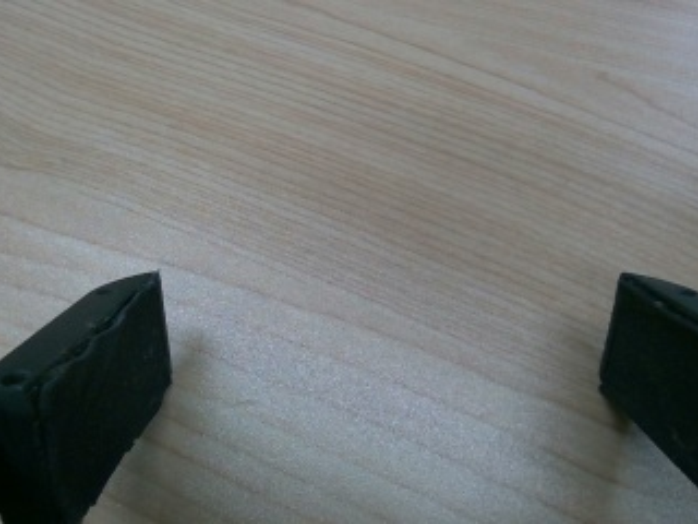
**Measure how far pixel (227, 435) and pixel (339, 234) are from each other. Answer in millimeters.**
51 mm

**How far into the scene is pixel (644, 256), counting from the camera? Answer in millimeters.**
111 mm

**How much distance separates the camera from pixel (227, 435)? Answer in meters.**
0.093 m

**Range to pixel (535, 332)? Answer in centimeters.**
10.3 cm

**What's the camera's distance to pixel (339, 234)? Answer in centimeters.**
11.4 cm

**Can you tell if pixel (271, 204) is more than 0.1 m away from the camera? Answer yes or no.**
yes

